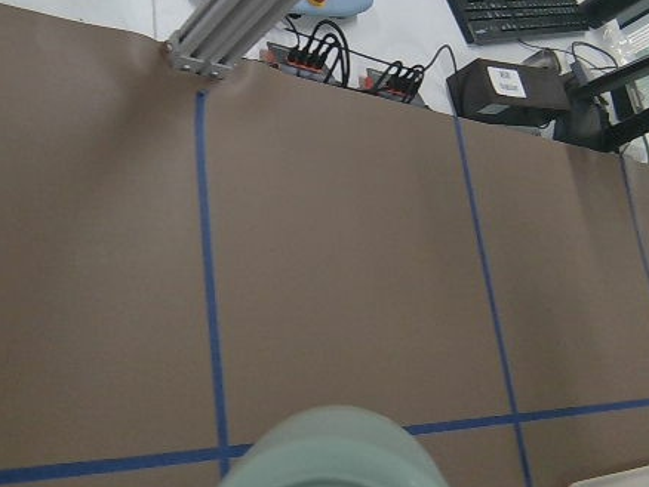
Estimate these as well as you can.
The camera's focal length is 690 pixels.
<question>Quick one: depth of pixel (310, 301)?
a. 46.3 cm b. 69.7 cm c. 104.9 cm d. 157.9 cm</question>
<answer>b.</answer>
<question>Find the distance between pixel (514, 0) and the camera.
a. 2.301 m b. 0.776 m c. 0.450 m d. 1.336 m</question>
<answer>d.</answer>
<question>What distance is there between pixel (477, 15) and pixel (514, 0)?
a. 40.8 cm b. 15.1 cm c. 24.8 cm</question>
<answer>b.</answer>
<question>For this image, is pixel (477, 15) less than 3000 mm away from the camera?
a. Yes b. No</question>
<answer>a.</answer>
